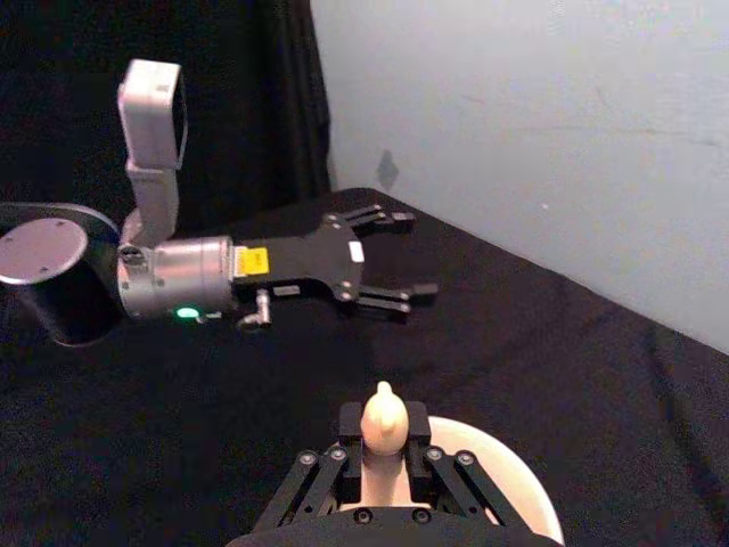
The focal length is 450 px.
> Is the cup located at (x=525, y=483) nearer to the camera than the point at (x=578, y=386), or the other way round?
The cup located at (x=525, y=483).
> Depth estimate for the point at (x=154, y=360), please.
45.5 centimeters.
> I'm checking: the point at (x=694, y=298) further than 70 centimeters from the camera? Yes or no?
No.
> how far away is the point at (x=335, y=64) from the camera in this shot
81.5 centimeters.
